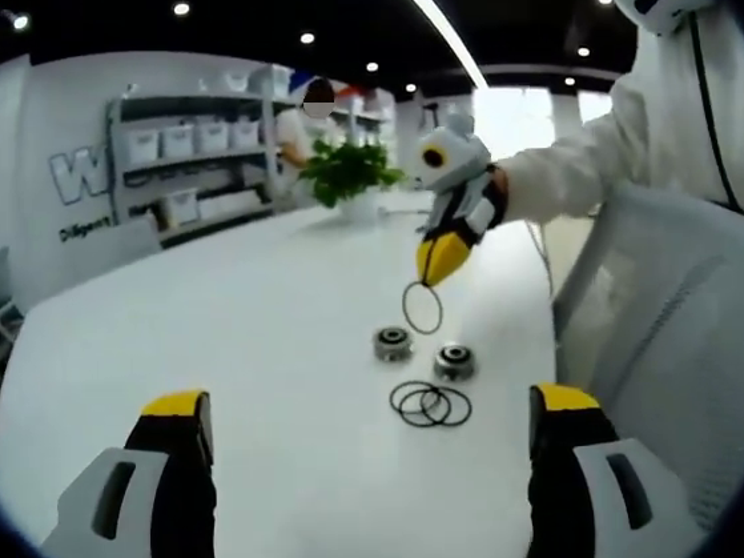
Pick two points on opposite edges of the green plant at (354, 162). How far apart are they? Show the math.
Real span ≈ 26.8 cm
Endpoints: (309, 179), (384, 152)
Apparent span = √((384 − 309)² + (179 − 152)²) = 80 px
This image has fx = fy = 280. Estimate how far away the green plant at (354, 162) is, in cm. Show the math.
Depth = focal length × real span ÷ apparent span = 280 × 26.8 ÷ 80 = 93.8 cm
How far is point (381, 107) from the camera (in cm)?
422.3
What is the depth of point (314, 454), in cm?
17.0
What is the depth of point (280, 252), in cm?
70.3
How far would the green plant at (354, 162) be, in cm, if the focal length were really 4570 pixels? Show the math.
Depth = focal length × real span ÷ apparent span = 4570 × 26.8 ÷ 80 = 1531.0 cm
